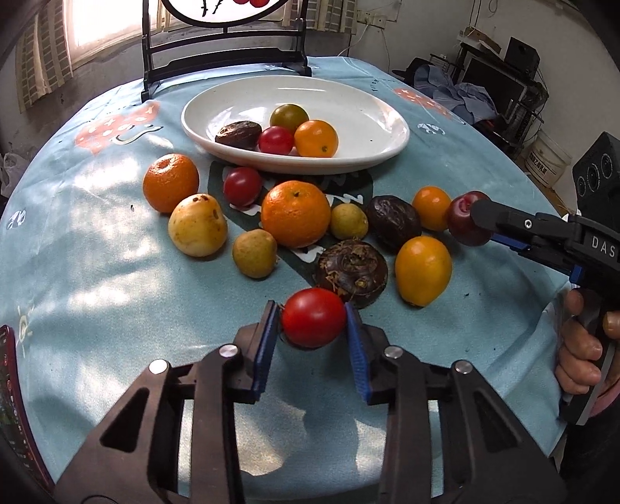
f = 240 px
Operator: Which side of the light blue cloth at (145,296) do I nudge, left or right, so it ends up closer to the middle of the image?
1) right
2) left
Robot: 2
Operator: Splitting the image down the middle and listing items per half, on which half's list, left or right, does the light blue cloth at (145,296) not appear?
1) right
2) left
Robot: 1
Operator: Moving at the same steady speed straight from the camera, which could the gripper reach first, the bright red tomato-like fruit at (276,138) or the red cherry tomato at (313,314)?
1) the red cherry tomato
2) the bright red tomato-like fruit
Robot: 1
